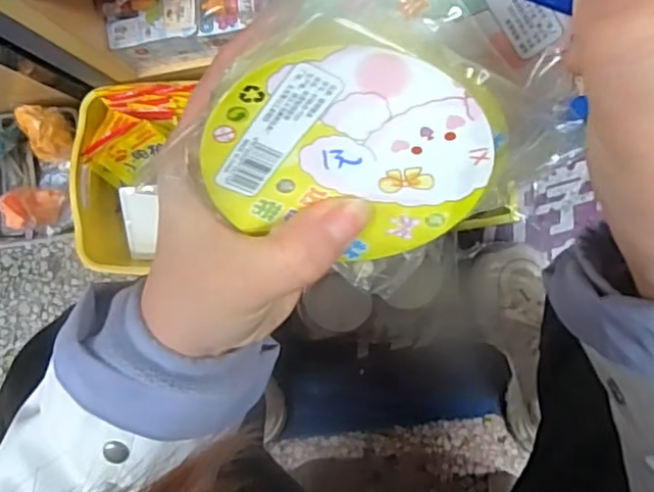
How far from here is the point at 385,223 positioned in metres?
0.201

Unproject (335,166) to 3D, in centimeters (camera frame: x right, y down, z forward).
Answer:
(0.2, -2.4, 18.3)

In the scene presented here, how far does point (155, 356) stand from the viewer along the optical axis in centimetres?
23.5

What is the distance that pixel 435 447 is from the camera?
0.815 metres

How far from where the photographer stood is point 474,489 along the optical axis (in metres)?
0.817

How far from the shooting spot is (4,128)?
0.727 meters

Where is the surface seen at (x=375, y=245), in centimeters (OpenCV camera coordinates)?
(1.5, -0.1, 20.7)

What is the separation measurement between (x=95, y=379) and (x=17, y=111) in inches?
23.58

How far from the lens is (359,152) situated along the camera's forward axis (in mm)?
179

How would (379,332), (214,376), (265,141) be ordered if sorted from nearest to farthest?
(265,141)
(214,376)
(379,332)

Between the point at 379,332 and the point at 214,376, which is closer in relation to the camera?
the point at 214,376

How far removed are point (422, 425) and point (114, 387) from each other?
0.634m

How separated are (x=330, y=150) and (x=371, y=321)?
0.610m

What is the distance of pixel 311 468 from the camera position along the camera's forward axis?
827 mm

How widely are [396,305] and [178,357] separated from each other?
0.543m

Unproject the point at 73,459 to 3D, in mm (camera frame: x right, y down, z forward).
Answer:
(-105, 87, 258)

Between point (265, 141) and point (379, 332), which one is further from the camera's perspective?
point (379, 332)

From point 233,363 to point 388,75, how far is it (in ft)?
0.473

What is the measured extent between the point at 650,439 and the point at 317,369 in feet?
1.952

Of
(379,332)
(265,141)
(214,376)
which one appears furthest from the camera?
(379,332)

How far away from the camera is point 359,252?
8.32 inches

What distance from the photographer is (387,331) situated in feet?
2.608
